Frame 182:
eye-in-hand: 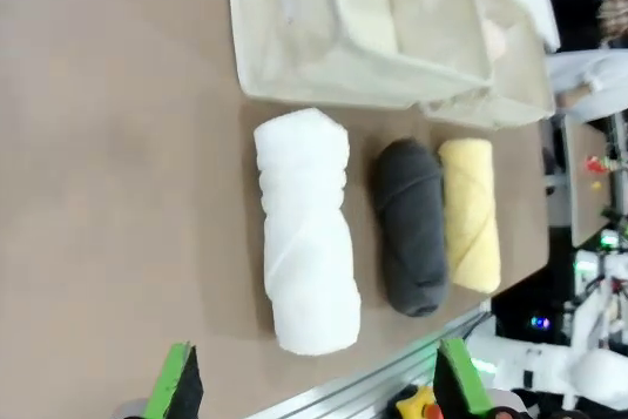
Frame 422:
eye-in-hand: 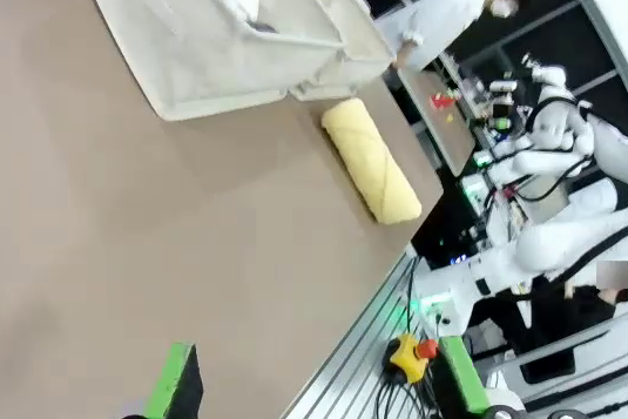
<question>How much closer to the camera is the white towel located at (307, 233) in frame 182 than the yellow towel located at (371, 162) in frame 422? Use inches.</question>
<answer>12.7</answer>
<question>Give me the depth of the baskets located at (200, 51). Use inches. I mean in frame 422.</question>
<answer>14.8</answer>
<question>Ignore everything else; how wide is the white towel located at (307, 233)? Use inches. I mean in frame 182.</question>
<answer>3.0</answer>
